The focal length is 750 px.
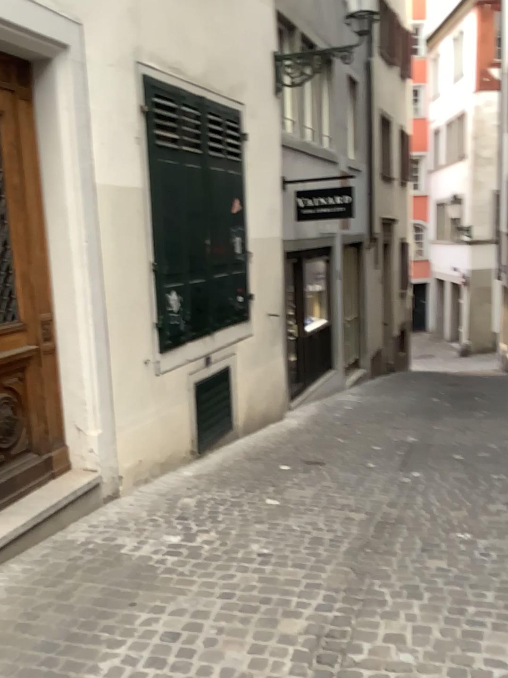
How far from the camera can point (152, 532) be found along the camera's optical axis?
432cm

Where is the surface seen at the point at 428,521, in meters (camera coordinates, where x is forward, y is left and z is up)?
(4.47, -1.05, -1.10)

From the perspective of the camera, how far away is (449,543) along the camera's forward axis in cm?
408

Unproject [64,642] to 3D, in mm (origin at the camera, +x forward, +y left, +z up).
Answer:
(2987, 780, -1245)

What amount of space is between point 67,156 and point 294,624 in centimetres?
309

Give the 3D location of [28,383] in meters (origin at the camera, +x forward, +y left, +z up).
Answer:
(4.53, 1.38, -0.27)

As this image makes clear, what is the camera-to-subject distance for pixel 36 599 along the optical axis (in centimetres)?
337

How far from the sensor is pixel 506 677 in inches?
104

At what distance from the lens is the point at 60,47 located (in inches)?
176

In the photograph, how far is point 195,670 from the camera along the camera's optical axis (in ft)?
9.11

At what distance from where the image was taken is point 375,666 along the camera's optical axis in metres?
2.76

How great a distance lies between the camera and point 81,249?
472 cm

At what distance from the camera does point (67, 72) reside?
15.1ft
